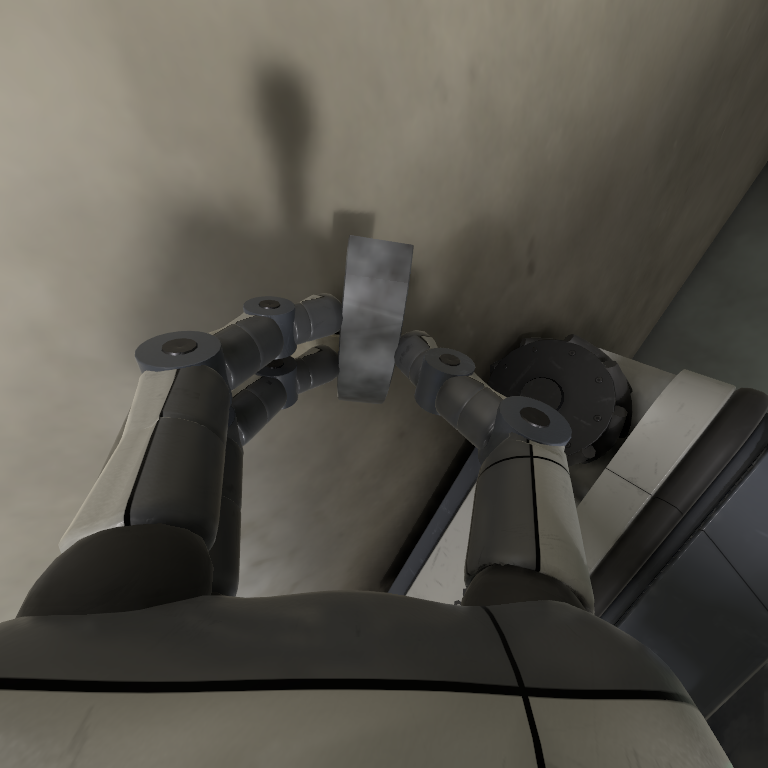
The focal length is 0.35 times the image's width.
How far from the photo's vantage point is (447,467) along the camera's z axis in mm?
379

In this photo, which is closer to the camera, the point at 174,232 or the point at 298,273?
the point at 174,232

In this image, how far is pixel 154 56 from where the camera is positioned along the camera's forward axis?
9.9 cm

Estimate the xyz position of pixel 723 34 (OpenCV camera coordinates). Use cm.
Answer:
(33.4, -34.3, 29.5)

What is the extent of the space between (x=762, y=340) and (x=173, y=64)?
0.919 metres

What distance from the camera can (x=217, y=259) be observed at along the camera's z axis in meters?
0.135

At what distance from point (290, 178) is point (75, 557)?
15.4cm

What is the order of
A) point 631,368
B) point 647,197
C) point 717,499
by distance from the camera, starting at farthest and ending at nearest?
point 647,197
point 631,368
point 717,499

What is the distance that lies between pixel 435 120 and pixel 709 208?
26.27 inches

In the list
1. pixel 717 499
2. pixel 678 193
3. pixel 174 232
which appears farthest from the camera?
pixel 678 193

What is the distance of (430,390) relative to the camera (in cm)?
10.5

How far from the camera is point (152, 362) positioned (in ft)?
0.214

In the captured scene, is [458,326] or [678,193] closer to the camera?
[458,326]

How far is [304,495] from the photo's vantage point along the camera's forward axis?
0.243 metres

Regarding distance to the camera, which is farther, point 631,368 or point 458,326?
point 631,368

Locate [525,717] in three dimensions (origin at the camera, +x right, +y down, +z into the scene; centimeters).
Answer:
(1.2, 2.8, 2.5)

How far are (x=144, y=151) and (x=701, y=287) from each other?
0.938 metres

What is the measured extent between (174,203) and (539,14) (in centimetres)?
22.8

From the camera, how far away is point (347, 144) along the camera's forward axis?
14.5 cm

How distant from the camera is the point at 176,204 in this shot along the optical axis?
0.390 feet

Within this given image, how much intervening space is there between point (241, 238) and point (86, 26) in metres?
0.066

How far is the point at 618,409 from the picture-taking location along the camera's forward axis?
0.799 ft

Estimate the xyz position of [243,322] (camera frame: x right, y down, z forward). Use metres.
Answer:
(-0.040, -0.018, 0.086)
